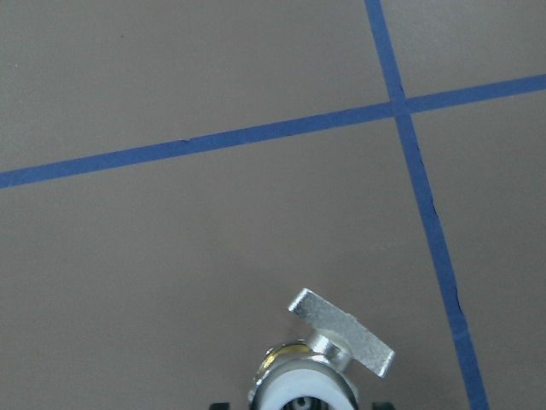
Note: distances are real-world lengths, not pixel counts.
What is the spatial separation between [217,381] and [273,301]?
5.3cm

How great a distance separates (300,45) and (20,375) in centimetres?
25.8

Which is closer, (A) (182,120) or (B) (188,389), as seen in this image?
(B) (188,389)

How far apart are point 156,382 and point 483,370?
0.595 feet

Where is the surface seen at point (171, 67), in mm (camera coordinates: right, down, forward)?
(-65, -90, 255)

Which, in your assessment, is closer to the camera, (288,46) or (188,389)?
(188,389)

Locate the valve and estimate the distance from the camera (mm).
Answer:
(309, 379), 155 mm

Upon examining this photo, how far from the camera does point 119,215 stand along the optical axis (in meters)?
0.237

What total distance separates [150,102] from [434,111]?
7.02 inches

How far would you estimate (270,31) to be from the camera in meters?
0.258

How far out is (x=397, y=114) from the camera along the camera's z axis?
0.246m

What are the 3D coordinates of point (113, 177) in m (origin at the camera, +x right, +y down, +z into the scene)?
(-0.098, -0.018, 0.242)

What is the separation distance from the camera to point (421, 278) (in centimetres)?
22.8

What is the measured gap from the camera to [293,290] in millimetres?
228

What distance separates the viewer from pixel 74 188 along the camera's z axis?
241 millimetres

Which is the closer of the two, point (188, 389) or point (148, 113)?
point (188, 389)

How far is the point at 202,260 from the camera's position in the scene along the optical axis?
0.762 ft

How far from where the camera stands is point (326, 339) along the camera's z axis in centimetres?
17.7
